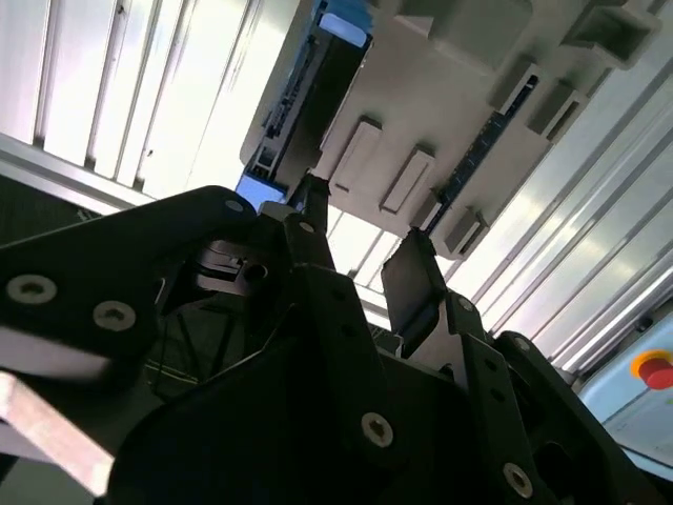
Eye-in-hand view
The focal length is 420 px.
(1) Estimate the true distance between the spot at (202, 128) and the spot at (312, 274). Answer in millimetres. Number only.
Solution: 269
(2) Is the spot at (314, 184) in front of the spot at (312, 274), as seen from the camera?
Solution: no
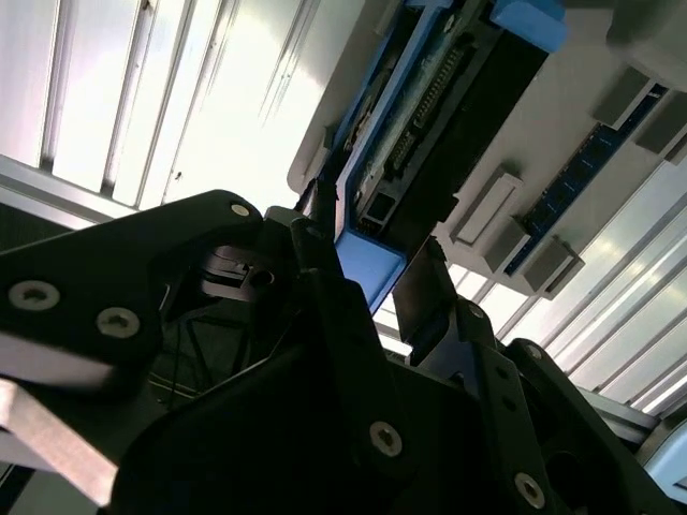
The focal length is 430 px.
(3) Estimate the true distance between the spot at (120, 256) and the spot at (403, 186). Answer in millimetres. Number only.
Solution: 75
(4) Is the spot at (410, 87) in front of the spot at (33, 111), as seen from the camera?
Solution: yes
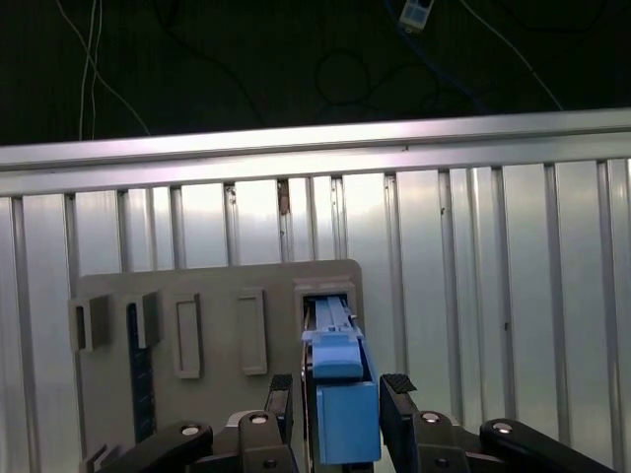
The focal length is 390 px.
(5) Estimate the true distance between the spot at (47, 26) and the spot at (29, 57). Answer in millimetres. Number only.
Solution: 105
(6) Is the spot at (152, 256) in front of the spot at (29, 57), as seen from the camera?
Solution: yes
